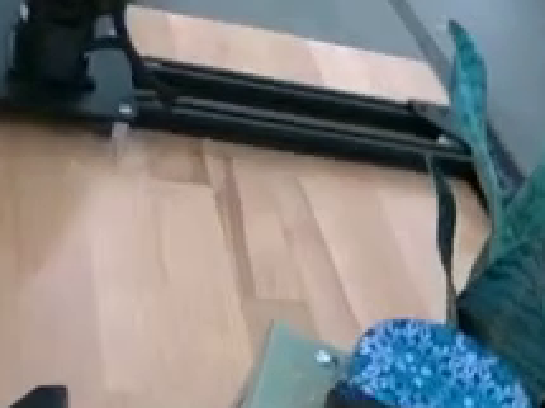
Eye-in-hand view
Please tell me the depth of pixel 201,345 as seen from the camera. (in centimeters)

Somewhere near 48.1 cm.

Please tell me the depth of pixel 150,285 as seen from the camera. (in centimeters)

Somewhere near 50.3 cm.

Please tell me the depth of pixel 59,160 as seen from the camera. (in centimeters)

Somewhere near 56.0 cm.

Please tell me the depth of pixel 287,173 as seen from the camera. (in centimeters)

Somewhere near 65.0 cm.

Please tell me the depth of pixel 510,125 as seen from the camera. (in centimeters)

Somewhere near 283.6 cm.

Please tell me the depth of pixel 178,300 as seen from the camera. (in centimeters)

Somewhere near 50.3 cm.

